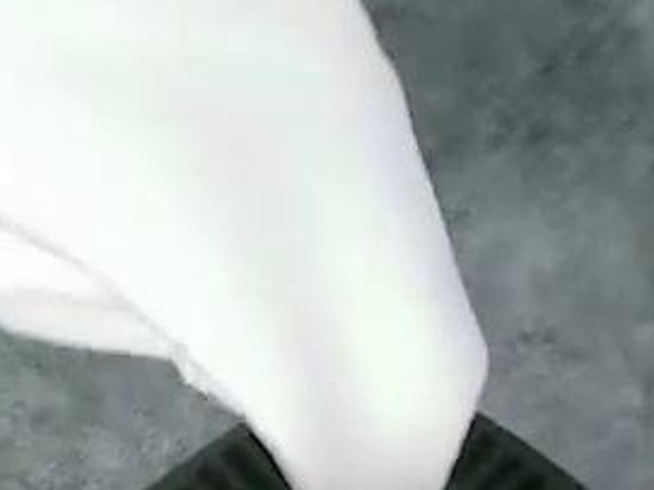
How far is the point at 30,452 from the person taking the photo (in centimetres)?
27.7

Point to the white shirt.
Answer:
(153, 107)

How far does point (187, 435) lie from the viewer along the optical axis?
279 millimetres

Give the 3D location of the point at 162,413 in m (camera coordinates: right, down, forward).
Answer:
(-0.040, 0.042, 0.278)

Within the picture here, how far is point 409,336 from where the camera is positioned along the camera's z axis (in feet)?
0.405

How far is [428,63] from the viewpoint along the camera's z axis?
0.271 meters

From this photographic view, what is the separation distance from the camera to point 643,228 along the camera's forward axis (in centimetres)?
27.9

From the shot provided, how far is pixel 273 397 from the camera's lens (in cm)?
12.0

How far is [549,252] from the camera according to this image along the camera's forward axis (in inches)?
10.94

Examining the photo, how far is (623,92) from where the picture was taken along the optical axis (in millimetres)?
274
